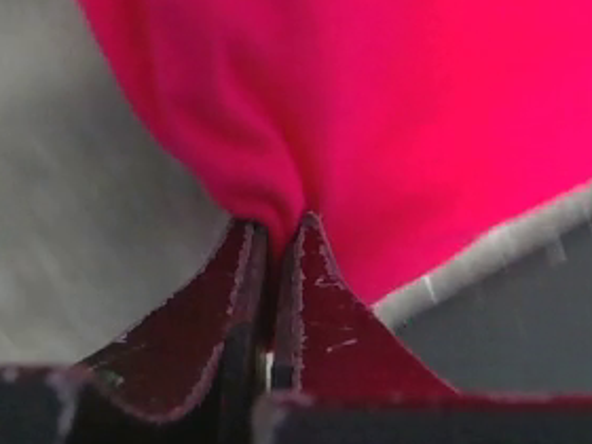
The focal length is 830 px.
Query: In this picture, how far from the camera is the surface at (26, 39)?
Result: Estimated at 5.2in.
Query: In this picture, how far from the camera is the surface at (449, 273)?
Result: Estimated at 8.0in.
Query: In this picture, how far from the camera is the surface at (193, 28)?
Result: Estimated at 5.4in.
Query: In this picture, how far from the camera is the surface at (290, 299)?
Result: Estimated at 4.1in.
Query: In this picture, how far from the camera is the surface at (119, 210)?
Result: Estimated at 6.1in.
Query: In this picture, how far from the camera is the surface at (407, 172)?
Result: Estimated at 6.7in.
